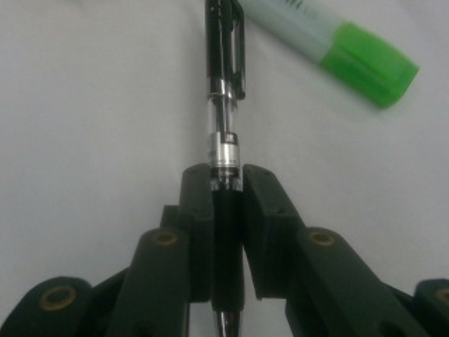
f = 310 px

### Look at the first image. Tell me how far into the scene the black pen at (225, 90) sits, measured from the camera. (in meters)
0.10 metres

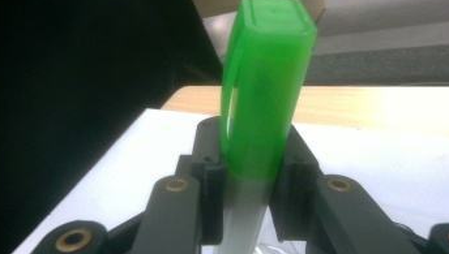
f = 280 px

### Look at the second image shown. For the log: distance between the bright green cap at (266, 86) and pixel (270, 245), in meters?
0.23 metres

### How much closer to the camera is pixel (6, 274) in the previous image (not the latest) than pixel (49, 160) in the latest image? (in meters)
0.92 metres

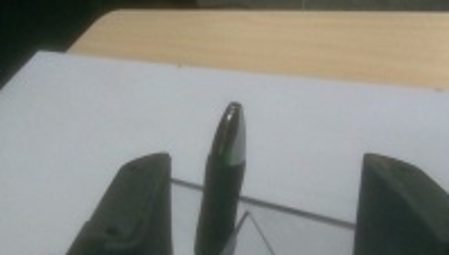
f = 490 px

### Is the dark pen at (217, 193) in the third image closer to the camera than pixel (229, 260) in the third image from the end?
No

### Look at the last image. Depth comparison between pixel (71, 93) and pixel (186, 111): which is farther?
Pixel (71, 93)

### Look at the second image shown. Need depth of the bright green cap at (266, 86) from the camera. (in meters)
0.07 metres

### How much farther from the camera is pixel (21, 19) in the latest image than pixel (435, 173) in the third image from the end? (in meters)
1.04 metres

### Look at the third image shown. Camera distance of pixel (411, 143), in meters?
0.27 metres

